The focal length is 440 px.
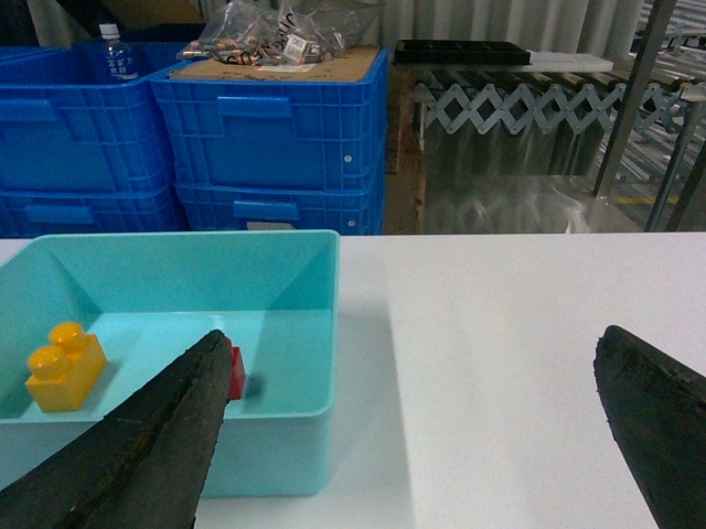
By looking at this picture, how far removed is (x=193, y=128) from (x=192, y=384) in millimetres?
649

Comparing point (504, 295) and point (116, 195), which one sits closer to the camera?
point (504, 295)

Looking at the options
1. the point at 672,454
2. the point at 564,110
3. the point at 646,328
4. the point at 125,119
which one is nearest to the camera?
the point at 672,454

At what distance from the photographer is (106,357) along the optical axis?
44.4 centimetres

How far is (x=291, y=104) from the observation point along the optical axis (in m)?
0.610

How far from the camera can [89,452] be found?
65 millimetres

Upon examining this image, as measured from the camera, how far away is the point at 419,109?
137.4 centimetres

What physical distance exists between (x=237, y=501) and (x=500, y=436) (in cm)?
21.4

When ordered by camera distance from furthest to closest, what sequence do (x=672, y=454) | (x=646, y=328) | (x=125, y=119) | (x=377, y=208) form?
(x=377, y=208) → (x=125, y=119) → (x=646, y=328) → (x=672, y=454)

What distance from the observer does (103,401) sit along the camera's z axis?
39.8 centimetres

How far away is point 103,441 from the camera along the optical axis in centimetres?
6.7

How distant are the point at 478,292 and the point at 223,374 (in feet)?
1.582

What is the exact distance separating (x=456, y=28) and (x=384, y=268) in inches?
64.20

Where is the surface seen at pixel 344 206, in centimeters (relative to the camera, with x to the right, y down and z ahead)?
(-2.1, -11.0, 68.5)

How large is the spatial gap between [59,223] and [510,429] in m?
0.711

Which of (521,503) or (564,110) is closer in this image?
(521,503)

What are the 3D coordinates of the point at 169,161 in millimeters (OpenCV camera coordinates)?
(-295, -184, 698)

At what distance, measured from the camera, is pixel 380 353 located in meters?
0.456

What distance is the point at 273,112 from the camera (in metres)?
0.605

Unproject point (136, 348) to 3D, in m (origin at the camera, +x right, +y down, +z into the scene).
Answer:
(-0.226, 0.071, 0.456)

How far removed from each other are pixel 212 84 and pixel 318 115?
151 mm

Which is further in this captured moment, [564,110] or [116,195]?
[564,110]

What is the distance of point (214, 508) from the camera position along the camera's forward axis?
0.322m
